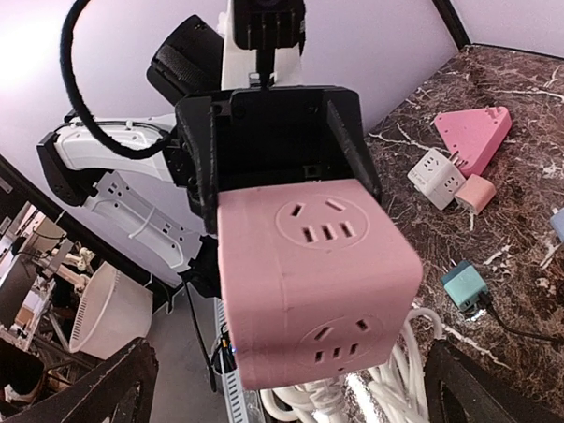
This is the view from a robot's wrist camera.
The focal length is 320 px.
To make the pink adapter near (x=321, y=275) bump the white plug by a sideways shove, should the shove go rightward or leftward, as the camera sees it? Answer: rightward
Imagine a barrier running down the left edge of the frame. Which would be nearer to it sideways, the pink adapter or the white plug? Answer: the pink adapter
In a nearest-first ordering of the pink adapter and the white plug by distance from the camera, would placing the white plug second be correct or wrong? Answer: correct
If depth is the z coordinate along the optical axis, pointing away from the lens, is the depth of the pink adapter higher than that of the white plug? Answer: no
